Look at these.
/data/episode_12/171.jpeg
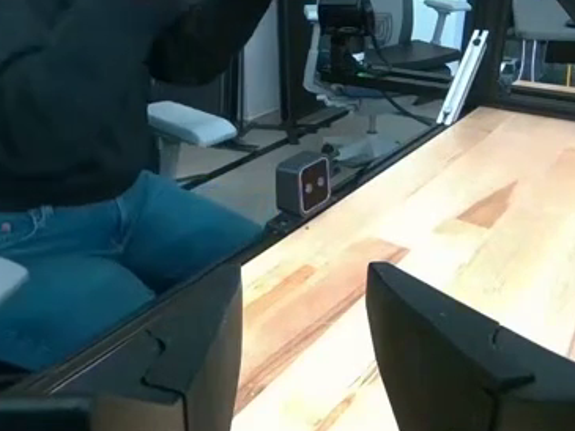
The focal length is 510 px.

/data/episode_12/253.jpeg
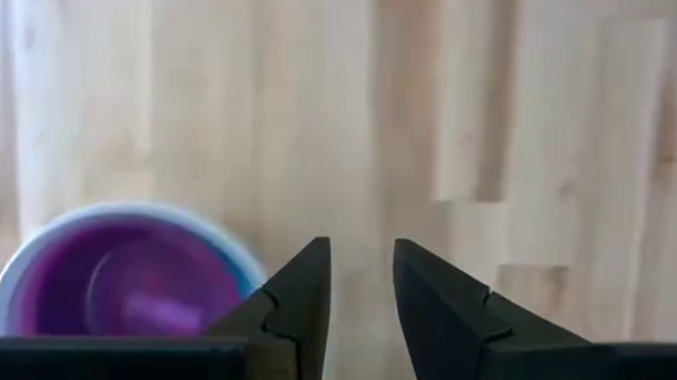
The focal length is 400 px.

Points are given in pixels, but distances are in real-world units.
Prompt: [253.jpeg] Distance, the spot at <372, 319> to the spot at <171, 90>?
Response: Approx. 7.6 in

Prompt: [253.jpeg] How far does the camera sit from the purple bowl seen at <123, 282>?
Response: Approx. 9.7 in

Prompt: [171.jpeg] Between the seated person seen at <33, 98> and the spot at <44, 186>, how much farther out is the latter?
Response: Approx. 5.2 in

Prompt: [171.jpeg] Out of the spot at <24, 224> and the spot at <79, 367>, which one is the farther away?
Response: The spot at <24, 224>

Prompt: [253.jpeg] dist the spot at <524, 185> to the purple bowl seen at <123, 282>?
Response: Approx. 10.2 in

